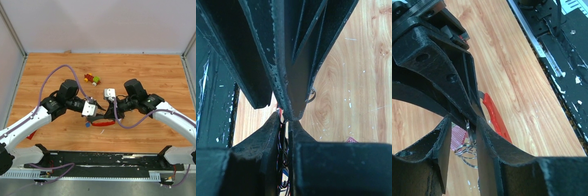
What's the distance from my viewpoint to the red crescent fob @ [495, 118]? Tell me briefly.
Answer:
The depth is 22.1 cm.
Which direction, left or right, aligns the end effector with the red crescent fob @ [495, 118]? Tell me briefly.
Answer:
Going by the photo, right.
